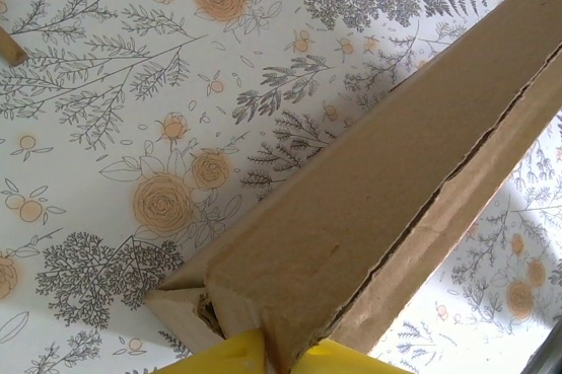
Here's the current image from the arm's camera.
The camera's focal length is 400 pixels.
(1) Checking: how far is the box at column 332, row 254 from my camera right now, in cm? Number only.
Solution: 9.4
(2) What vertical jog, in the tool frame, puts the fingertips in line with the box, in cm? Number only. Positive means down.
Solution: -2.0
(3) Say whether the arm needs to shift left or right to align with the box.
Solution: right
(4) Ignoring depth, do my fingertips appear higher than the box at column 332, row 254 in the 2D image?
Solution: no
